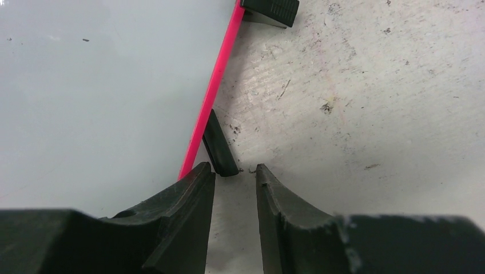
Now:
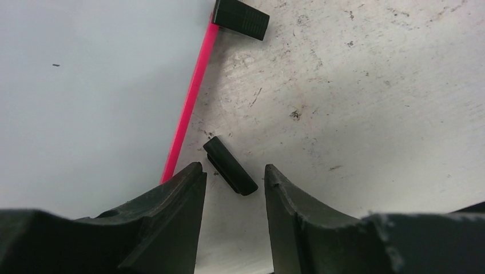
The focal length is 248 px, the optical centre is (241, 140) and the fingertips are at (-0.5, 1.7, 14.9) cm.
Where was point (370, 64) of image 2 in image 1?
[411, 51]
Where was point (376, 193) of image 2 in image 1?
[420, 197]
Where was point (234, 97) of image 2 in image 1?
[261, 90]
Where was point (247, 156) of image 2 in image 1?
[273, 152]
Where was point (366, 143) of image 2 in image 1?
[408, 139]
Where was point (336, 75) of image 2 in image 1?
[372, 65]
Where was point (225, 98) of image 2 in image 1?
[251, 91]
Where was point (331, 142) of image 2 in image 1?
[367, 138]
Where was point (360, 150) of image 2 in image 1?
[400, 147]
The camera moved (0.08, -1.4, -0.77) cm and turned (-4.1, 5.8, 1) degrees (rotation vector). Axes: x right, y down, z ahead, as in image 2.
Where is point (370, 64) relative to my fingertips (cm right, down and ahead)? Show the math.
In image 1: (411, 51)
Lens distortion: small
Corrected for the turn = (411, 51) rotated by (4.1, -5.8, -1) degrees = (379, 34)
Disparity in y = 34 - 64 = -30 px
Pixels from centre = 34 - 140 = -106 px
Depth = (focal length · move down - pixels from centre · move ahead) / disparity = (248 · (-1.4) - (-106) · (-0.77)) / (-30) = (-347.2 - 81.62) / (-30) = -428.82 / (-30) = 14.3 cm
Right of the camera ≈ 7.6 cm
Down from the camera ≈ -4.4 cm
From the fingertips = (right, down, depth) - fingertips = (7.6, -4.4, 14.3) - (-0.5, 1.7, 14.9) = (8.1, -6.1, -0.6) cm
Between the fingers? no
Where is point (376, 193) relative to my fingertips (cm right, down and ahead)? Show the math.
In image 1: (420, 197)
Lens distortion: small
Corrected for the turn = (420, 197) rotated by (4.1, -5.8, -1) degrees = (383, 173)
Disparity in y = 173 - 193 = -20 px
Pixels from centre = 173 - 140 = 33 px
Depth = (focal length · move down - pixels from centre · move ahead) / disparity = (248 · (-1.4) - 33 · (-0.77)) / (-20) = (-347.2 - (-25.41)) / (-20) = -321.79 / (-20) = 16.1 cm
Right of the camera = (x - centre x) · depth / focal length = (376 - 241) · 16.1 / 248 = 8.8 cm
Down from the camera = (y - centre y) · depth / focal length = (193 - 140) · 16.1 / 248 = 3.4 cm
From the fingertips = (right, down, depth) - fingertips = (8.8, 3.4, 16.1) - (-0.5, 1.7, 14.9) = (9.3, 1.7, 1.2) cm
Between the fingers? no
